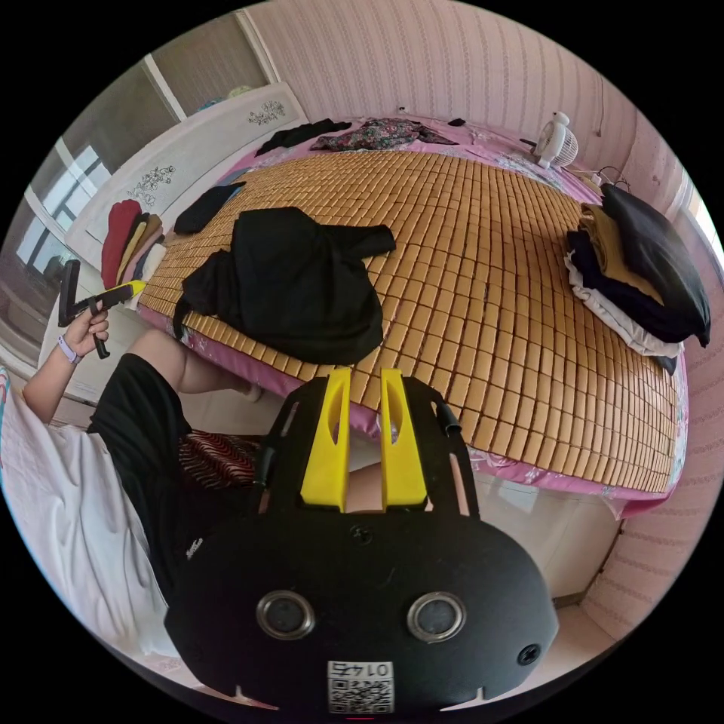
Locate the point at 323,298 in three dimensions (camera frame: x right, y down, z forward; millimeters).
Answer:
(-55, -103, 287)

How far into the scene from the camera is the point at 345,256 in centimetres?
30.8

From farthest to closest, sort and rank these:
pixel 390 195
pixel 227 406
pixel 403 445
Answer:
pixel 227 406 > pixel 390 195 > pixel 403 445

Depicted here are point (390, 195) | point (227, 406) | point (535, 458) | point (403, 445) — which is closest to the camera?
point (403, 445)

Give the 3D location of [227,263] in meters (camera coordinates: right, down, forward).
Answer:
(-0.271, -0.214, 0.342)

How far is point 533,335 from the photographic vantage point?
8.95 inches

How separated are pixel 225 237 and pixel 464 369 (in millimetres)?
639

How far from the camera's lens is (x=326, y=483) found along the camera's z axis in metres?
0.06

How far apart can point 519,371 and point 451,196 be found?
400 millimetres

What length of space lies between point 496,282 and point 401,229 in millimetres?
189

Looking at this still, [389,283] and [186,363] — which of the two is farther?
[186,363]

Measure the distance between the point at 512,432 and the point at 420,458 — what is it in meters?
0.21

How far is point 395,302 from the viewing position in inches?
10.90

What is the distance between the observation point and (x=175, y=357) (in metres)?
0.40

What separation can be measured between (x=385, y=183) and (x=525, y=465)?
616mm

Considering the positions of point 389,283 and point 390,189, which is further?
point 390,189

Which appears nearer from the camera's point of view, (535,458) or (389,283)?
(535,458)

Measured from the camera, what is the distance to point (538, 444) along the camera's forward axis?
18.9 cm

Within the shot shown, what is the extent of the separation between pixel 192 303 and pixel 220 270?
89mm

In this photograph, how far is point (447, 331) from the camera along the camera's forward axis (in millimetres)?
252

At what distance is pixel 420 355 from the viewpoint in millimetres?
249

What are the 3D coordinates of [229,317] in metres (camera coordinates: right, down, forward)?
(-0.229, -0.091, 0.317)

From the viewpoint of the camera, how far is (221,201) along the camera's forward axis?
20.98 inches
